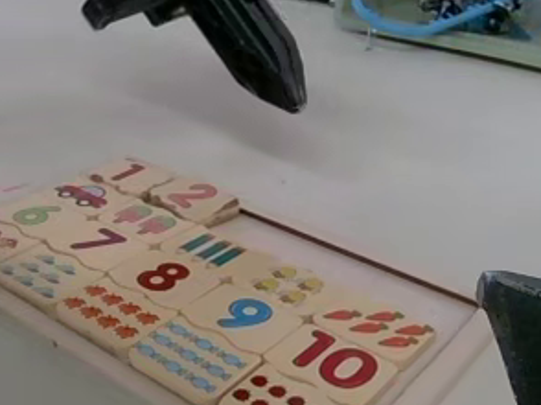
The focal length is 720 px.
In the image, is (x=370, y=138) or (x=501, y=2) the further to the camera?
(x=501, y=2)

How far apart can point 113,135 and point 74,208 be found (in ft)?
0.32

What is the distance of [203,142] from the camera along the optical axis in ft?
1.30

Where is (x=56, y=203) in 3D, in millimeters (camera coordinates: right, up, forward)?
(-96, 0, 313)

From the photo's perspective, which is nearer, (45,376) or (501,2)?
(45,376)

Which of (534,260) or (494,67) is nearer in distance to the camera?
(534,260)

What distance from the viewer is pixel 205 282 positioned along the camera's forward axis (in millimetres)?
266

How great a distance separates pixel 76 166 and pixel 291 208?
4.43 inches

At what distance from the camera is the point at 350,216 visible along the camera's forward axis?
1.096ft

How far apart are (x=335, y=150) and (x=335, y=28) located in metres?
0.28

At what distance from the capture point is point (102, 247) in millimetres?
281

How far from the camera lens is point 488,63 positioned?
22.73 inches

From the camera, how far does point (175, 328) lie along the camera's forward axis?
0.782 feet

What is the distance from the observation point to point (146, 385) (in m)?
0.22

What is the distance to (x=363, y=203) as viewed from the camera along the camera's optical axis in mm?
346

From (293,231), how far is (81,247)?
0.09m

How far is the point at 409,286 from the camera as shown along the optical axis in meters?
0.28

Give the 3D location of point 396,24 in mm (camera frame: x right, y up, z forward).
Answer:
(95, 137, 587)

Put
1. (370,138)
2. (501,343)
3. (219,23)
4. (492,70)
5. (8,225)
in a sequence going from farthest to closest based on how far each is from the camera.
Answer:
(492,70), (370,138), (219,23), (8,225), (501,343)

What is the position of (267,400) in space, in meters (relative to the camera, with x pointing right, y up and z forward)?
(-0.001, -0.058, 0.212)

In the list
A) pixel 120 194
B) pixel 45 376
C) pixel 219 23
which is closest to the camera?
pixel 45 376

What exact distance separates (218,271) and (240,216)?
0.06m

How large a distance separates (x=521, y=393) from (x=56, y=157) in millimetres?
309
